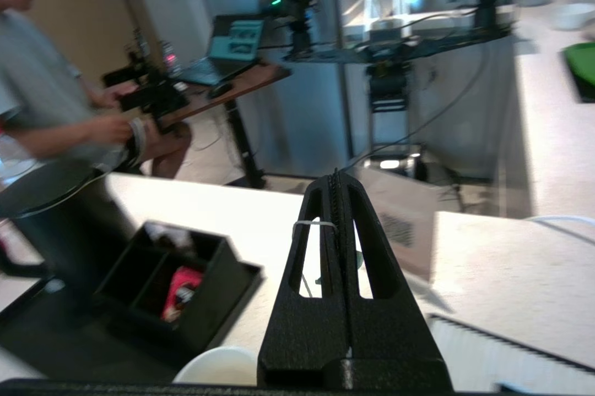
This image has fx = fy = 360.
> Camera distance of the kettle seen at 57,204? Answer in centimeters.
43.6
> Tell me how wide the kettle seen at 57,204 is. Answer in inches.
8.0
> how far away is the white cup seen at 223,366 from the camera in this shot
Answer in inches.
13.1
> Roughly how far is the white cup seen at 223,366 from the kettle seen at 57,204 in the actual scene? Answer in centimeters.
29.6
